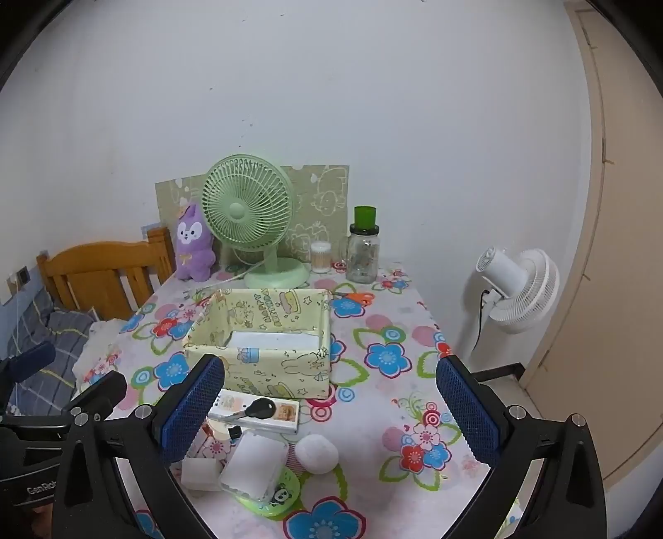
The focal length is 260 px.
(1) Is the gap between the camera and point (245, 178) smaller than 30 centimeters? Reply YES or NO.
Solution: NO
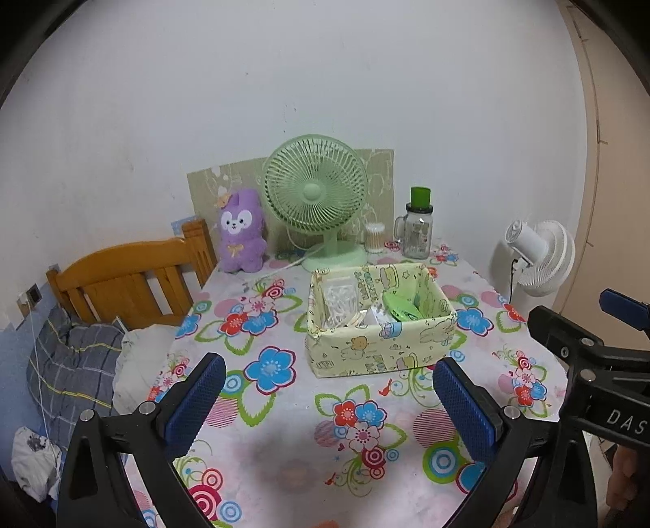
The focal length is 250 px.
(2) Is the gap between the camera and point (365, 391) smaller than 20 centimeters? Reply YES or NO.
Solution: NO
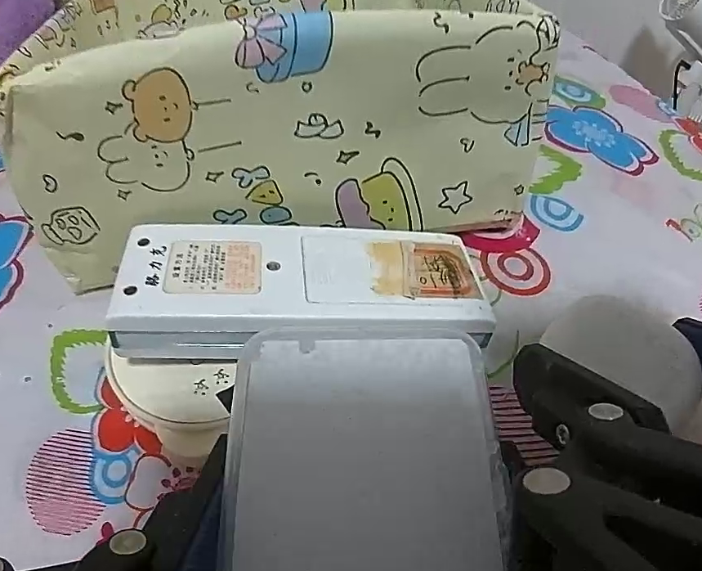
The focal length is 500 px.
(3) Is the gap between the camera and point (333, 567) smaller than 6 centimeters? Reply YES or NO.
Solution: NO
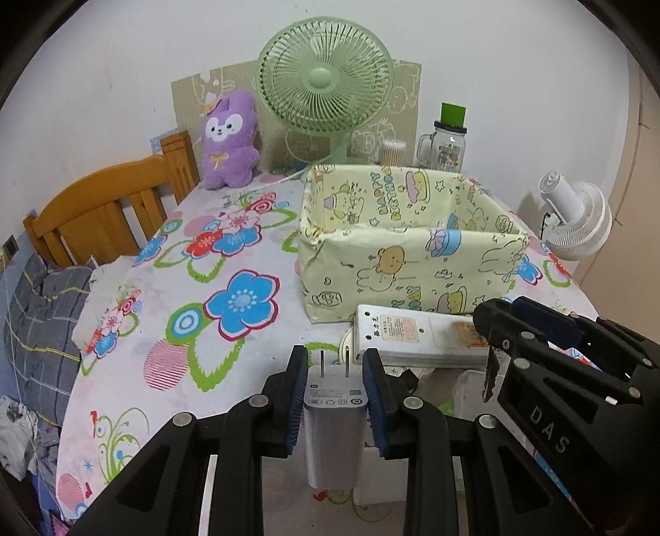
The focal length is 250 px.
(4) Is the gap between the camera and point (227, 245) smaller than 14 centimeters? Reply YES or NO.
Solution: NO
